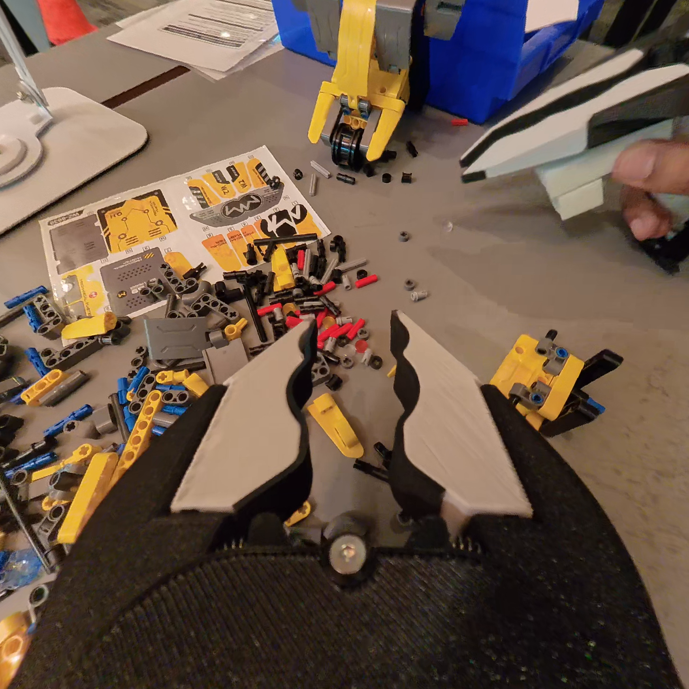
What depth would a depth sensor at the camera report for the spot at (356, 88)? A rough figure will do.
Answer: about 9 in
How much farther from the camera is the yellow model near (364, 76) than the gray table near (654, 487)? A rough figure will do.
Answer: about 3 in
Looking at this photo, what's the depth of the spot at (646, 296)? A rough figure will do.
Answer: about 8 in
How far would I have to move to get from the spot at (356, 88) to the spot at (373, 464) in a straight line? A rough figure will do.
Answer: about 10 in
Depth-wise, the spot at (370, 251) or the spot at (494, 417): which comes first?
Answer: the spot at (494, 417)
